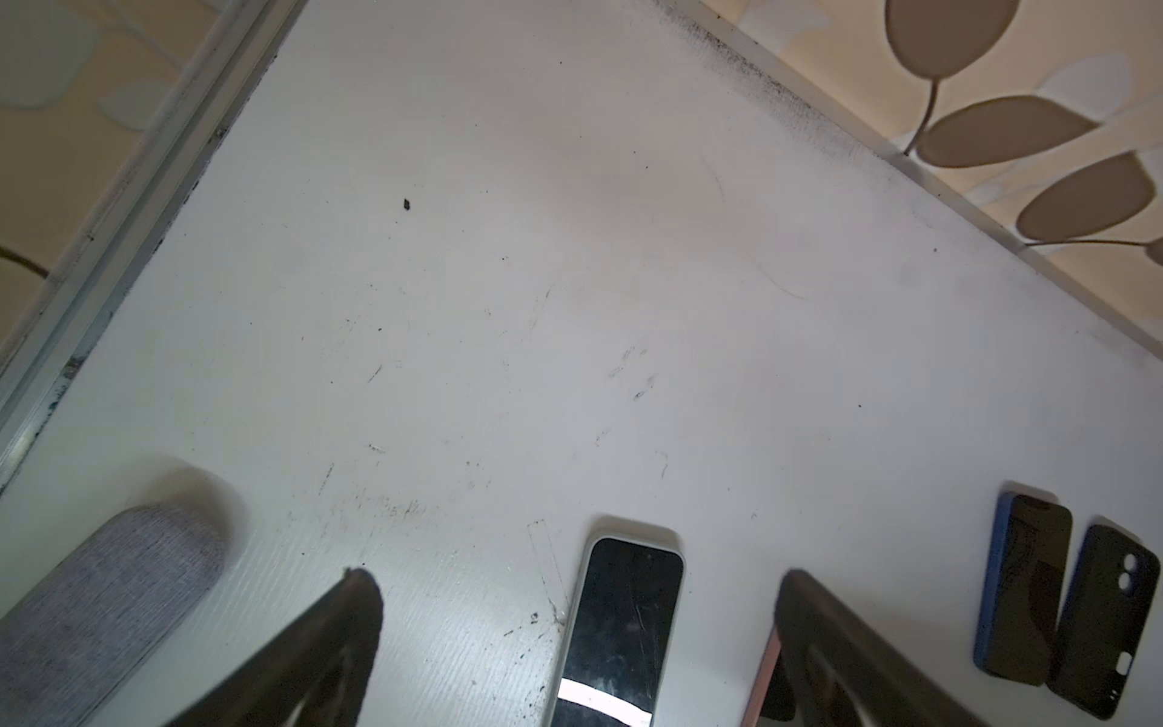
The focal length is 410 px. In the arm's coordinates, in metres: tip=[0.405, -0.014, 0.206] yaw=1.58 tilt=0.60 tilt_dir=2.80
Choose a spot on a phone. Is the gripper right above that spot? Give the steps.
Phone: at (624, 607)
Going straight down, the gripper lands at: (512, 470)
Offset right in the image ≈ 0.078 m
Offset up in the image ≈ -0.090 m
Image right, in the arm's axes = (cos(yaw), sin(yaw)) = (cos(1.58), sin(1.58)) = (-0.009, 1.000)
Image up, in the arm's axes = (-sin(yaw), cos(yaw)) = (-1.000, -0.009)
Move = offset right · image right + offset up · image up = 0.078 · (-0.009, 1.000) + (-0.090) · (-1.000, -0.009) = (0.089, 0.079) m
Target = tip + move = (0.405, -0.014) + (0.089, 0.079) = (0.494, 0.065) m
Length of the move = √(0.089² + 0.079²) = 0.119 m
Lined up (within 0.02 m)? 0.119 ≥ 0.02, so no
